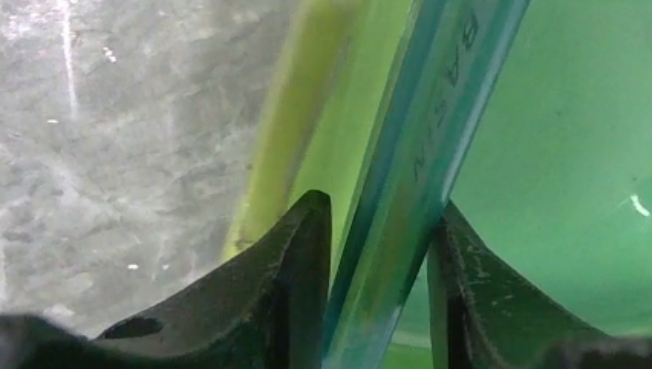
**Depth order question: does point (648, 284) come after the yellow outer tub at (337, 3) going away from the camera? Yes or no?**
Yes

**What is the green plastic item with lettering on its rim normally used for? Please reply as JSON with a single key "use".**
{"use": "holding water for washing"}

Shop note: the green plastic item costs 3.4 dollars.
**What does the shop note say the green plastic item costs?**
3.4 dollars

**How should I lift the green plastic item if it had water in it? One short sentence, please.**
Keep it level and lift it slowly with a firm hold on the rim.

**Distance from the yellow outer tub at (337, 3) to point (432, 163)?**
94 millimeters

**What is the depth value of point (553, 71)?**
209 millimeters

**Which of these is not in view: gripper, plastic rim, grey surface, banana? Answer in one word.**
Banana

